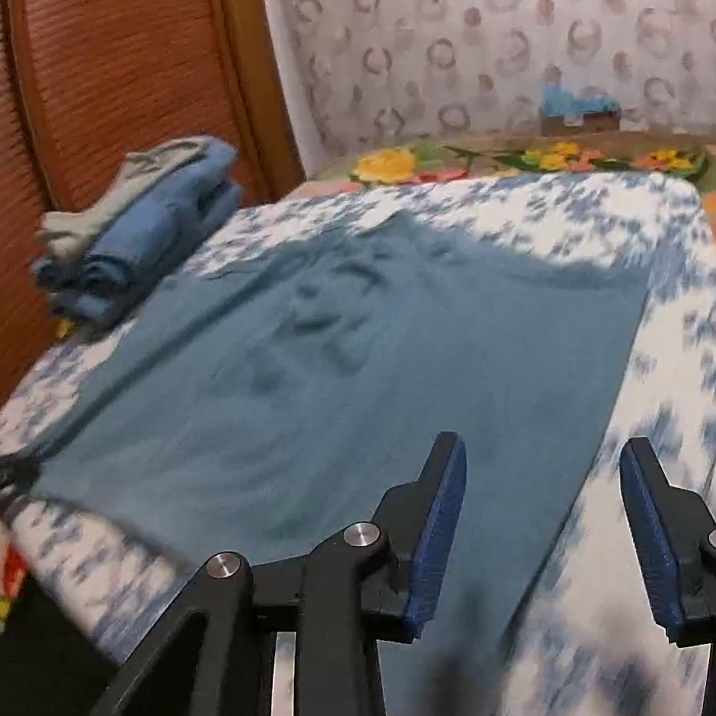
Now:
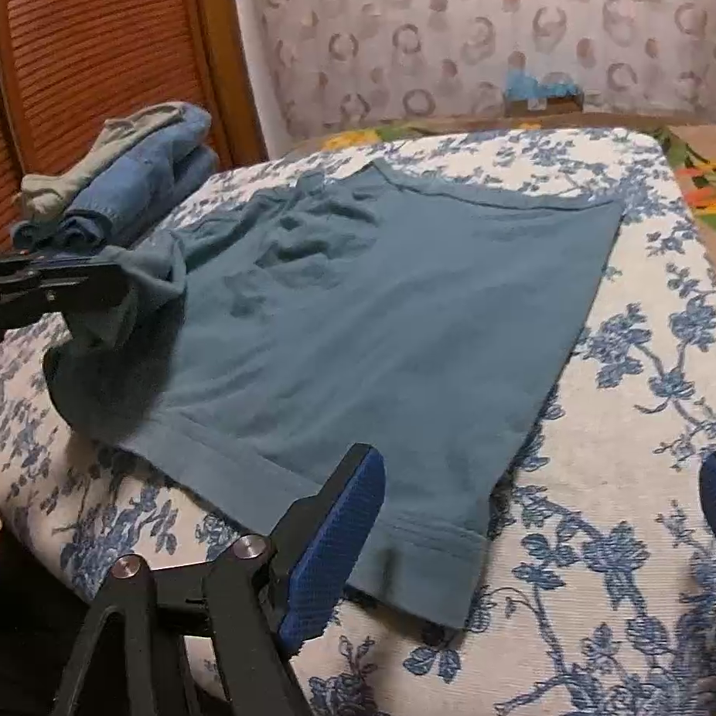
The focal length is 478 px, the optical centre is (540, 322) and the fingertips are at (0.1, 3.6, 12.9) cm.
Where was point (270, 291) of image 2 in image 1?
[293, 364]
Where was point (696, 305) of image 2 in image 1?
out of view
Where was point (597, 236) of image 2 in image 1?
[632, 312]
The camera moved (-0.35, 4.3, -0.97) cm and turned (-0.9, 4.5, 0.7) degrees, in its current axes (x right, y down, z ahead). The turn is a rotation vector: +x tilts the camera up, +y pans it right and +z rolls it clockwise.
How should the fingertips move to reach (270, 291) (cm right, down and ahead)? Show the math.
Same point in image 1: (293, 364)
Lens distortion: too large to triangulate
Depth by eye: about 24.9 cm
Right of the camera: about -16.0 cm
Down from the camera: about -1.8 cm
From the fingertips = (right, down, depth) - fingertips = (-16.0, -1.8, 24.9) - (0.1, 3.6, 12.9) = (-16.1, -5.4, 12.0) cm
Between the fingers? no
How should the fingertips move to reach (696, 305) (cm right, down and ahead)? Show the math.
Same point in image 1: out of view, so can't triangulate
Depth by eye: about 22.6 cm
Right of the camera: about 7.6 cm
Down from the camera: about -0.8 cm
From the fingertips = (right, down, depth) - fingertips = (7.6, -0.8, 22.6) - (0.1, 3.6, 12.9) = (7.5, -4.4, 9.7) cm
Between the fingers? no
